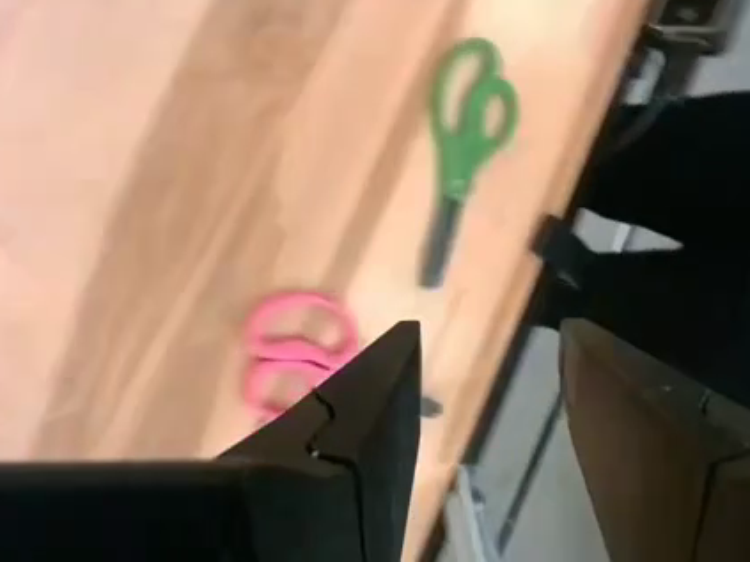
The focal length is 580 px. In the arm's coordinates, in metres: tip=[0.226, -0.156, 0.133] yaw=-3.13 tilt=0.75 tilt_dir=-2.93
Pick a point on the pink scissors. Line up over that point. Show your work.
Pink scissors: at (298, 350)
Going straight down, the gripper lands at: (212, 239)
Offset right in the picture ≈ 0.033 m
Offset up in the picture ≈ -0.054 m
Picture right, in the arm's axes = (cos(yaw), sin(yaw)) = (cos(-3.13), sin(-3.13)) = (-1.000, -0.012)
Picture up, in the arm's axes = (-sin(yaw), cos(yaw)) = (0.012, -1.000)
Move = offset right × picture right + offset up × picture up = 0.033 × (-1.000, -0.012) + (-0.054) × (0.012, -1.000) = (-0.034, 0.054) m
New position = tip + move = (0.226, -0.156) + (-0.034, 0.054) = (0.192, -0.102) m
Distance to move = √((-0.034)² + 0.054²) = 0.064 m
Already lined up (within 0.02 m)? 0.064 ≥ 0.02, so no
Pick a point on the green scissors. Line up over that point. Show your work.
Green scissors: at (461, 123)
Going straight down, the gripper lands at: (212, 239)
Offset right in the picture ≈ 0.125 m
Offset up in the picture ≈ 0.044 m
Picture right, in the arm's axes = (cos(yaw), sin(yaw)) = (cos(-3.13), sin(-3.13)) = (-1.000, -0.012)
Picture up, in the arm's axes = (-sin(yaw), cos(yaw)) = (0.012, -1.000)
Move = offset right × picture right + offset up × picture up = 0.125 × (-1.000, -0.012) + 0.044 × (0.012, -1.000) = (-0.124, -0.045) m
New position = tip + move = (0.226, -0.156) + (-0.124, -0.045) = (0.102, -0.201) m
Distance to move = √((-0.124)² + (-0.045)²) = 0.132 m
Already lined up (within 0.02 m)? 0.132 ≥ 0.02, so no
